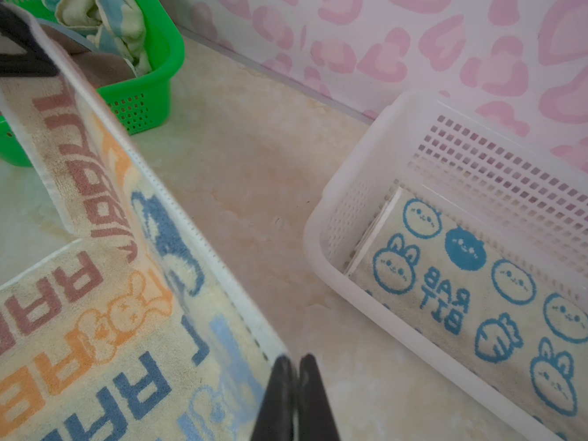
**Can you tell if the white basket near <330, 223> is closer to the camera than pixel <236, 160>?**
yes

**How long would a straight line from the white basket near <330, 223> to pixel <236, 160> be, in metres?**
about 0.182 m

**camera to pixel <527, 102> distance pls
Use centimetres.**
about 36.9 cm

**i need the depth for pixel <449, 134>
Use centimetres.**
about 35.6 cm

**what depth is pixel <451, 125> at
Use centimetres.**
about 34.7 cm

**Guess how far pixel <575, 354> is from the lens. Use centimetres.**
about 31.1 cm

